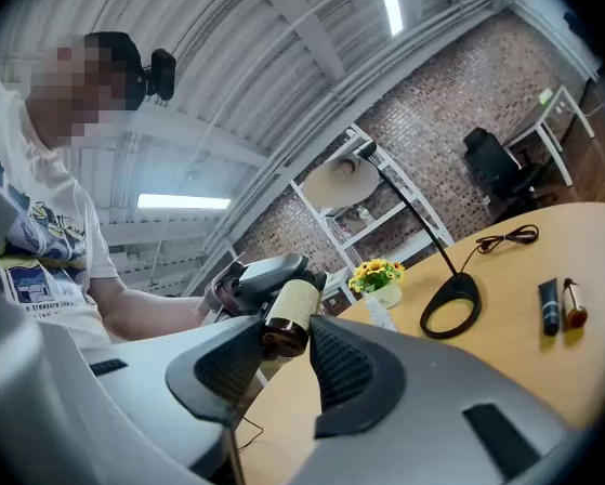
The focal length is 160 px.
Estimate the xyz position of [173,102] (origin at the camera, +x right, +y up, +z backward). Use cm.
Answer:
(-136.1, 151.5, -108.4)

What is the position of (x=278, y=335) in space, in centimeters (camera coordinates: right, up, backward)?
(-1.4, -5.7, -9.2)

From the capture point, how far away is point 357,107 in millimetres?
2007

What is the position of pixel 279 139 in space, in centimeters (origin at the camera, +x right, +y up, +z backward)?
(-36.1, 174.9, -244.6)

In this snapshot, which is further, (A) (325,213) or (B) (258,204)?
(B) (258,204)

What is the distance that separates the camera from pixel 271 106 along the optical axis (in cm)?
180.9

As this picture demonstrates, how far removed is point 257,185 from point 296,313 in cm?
274.8

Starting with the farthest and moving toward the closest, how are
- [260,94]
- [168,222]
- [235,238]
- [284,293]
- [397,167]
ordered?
[235,238], [168,222], [260,94], [397,167], [284,293]

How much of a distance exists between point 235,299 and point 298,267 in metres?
0.100

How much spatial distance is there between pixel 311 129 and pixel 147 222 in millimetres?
3215

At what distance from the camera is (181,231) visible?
2724 mm

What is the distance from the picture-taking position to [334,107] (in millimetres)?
1911

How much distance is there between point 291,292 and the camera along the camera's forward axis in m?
0.122

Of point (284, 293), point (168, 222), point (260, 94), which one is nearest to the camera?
point (284, 293)

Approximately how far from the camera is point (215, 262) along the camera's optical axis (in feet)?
12.157

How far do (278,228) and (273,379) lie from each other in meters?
2.615

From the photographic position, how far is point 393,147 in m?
1.919

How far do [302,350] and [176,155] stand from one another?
2.580 m

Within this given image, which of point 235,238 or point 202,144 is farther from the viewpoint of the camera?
point 235,238

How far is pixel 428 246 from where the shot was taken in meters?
1.885

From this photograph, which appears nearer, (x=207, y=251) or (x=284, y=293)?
(x=284, y=293)

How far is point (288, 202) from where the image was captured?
2814 millimetres

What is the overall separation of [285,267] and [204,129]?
207.8cm
